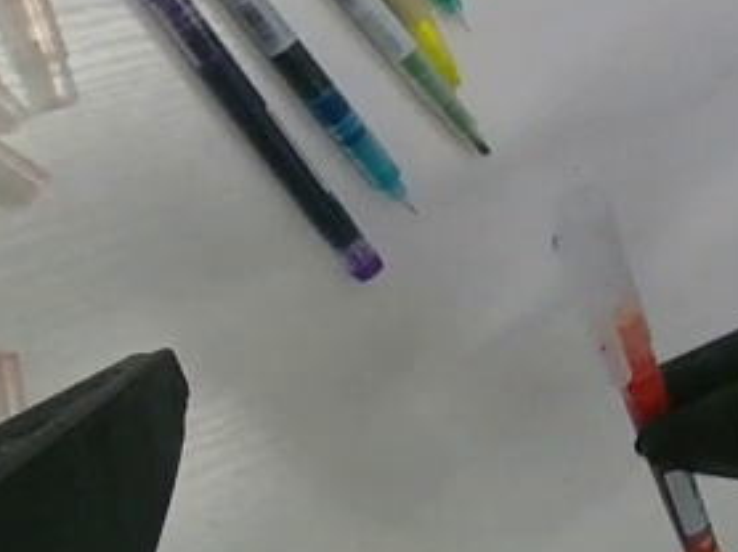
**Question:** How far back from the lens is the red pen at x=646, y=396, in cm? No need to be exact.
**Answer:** 23 cm

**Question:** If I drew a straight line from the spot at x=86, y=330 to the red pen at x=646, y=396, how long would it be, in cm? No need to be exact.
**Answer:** 13 cm

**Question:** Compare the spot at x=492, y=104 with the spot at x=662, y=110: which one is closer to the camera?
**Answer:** The spot at x=492, y=104

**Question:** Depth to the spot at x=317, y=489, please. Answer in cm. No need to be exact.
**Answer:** 30 cm

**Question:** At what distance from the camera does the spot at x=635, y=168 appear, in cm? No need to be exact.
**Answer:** 38 cm

